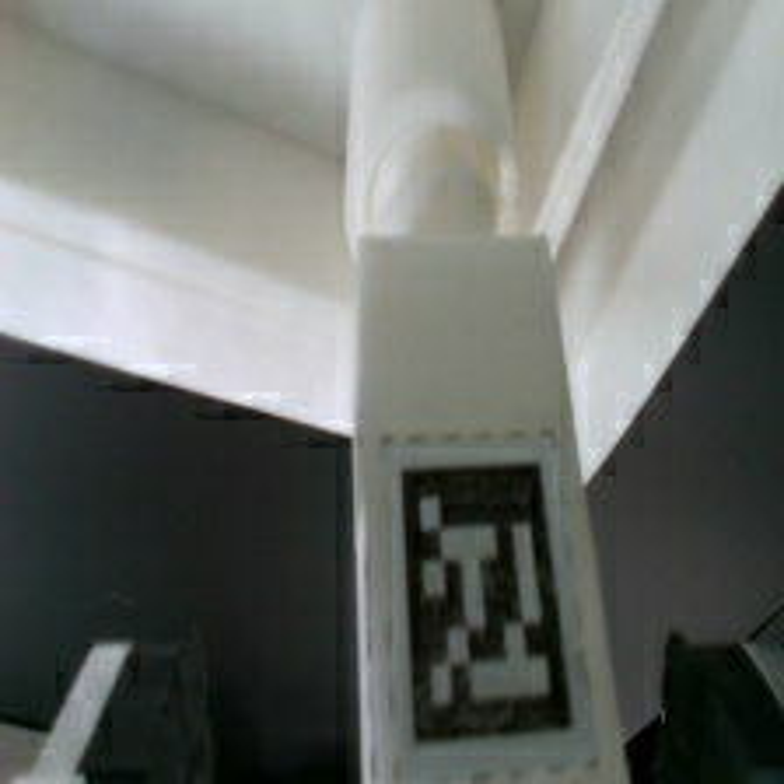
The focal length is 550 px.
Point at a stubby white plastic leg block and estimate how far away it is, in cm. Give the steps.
Position in the image: (484, 645)
Edges: (360, 514), (584, 508)
Size in pixels = √((584 - 360)² + (514 - 508)²) = 224 px
Real size ≈ 3.1 cm
Distance from the camera = focal length × real size / size in pixels = 550 × 3.1 / 224 = 7.6 cm
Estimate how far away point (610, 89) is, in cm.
9.3
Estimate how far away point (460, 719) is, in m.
0.069
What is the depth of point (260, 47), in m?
0.118
